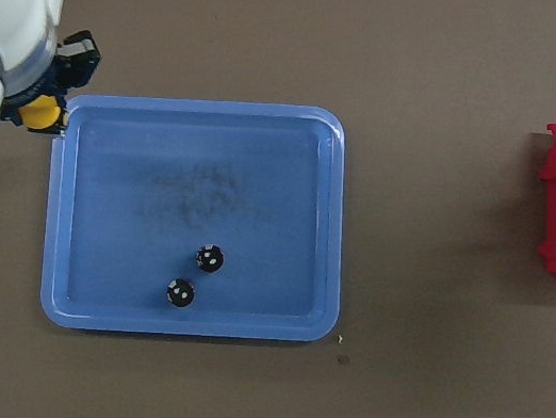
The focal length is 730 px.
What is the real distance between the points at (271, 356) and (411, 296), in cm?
17.6
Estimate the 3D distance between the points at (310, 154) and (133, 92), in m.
0.22
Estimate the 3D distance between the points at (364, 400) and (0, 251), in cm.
45.2
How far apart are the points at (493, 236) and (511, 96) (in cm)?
16.9
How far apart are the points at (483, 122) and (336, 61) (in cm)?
18.8
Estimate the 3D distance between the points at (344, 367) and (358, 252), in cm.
13.3
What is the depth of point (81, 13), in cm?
88.1
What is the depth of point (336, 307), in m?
0.81
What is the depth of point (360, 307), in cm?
84.1
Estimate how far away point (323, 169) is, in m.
0.85
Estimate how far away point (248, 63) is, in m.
0.88
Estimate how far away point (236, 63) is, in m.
0.88
